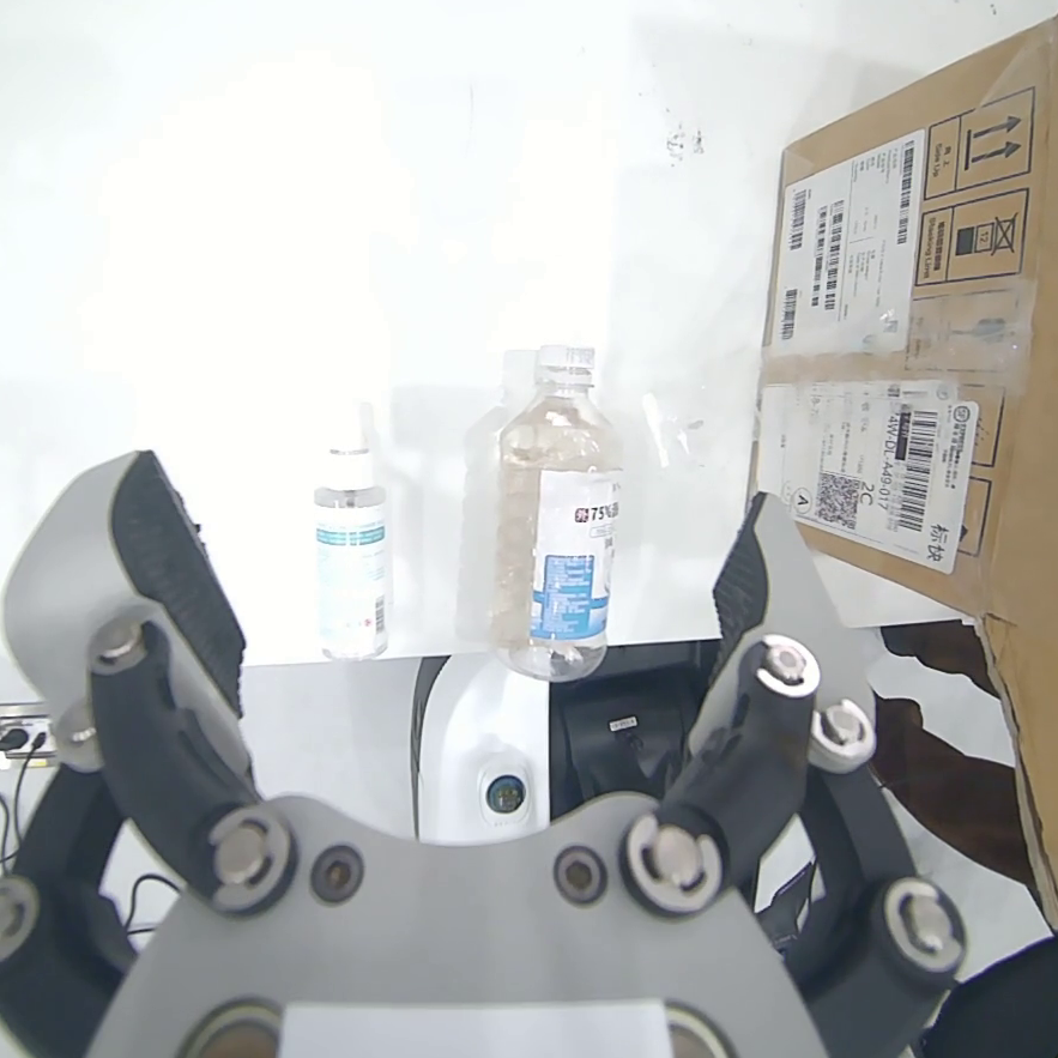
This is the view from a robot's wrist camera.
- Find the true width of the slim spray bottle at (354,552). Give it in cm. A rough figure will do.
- 4 cm
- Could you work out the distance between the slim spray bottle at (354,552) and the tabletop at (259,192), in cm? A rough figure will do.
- 20 cm
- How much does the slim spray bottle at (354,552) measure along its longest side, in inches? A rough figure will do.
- 5 in
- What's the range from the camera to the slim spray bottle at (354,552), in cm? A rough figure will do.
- 30 cm
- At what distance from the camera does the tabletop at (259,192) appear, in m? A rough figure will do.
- 0.30 m
